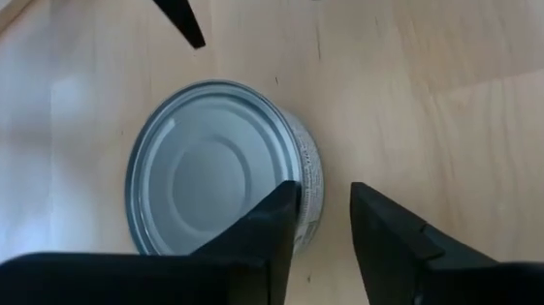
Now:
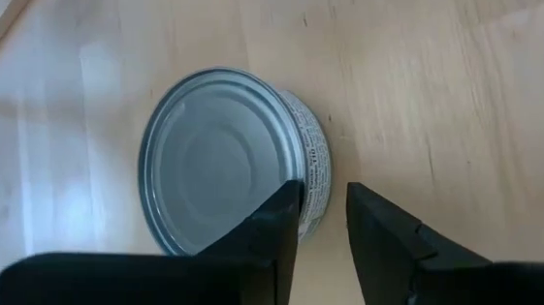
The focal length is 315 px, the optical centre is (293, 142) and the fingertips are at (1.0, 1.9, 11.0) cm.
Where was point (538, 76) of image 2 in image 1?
[479, 144]
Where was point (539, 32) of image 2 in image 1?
[479, 107]
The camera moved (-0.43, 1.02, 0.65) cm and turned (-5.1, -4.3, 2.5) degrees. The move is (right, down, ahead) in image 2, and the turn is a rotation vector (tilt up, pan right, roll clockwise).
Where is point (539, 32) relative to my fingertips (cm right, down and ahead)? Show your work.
Match in image 1: (479, 107)
Lens distortion: small
With the camera's turn undone = (479, 107) rotated by (5.1, 4.3, -2.5) degrees = (513, 67)
Parallax in y = 67 - 32 = 35 px
Pixels from centre = 67 - 142 = -75 px
Depth = (focal length · move down - pixels from centre · move ahead) / parallax = (315 · 1.02 - (-75) · 0.65) / 35 = (321.3 - (-48.75)) / 35 = 370.05 / 35 = 10.6 cm
Right of the camera ≈ 8.4 cm
Down from the camera ≈ -3.8 cm
From the fingertips = (right, down, depth) - fingertips = (8.4, -3.8, 10.6) - (1.0, 1.9, 11.0) = (7.4, -5.7, -0.4) cm
Is that point where the fingertips would close? no
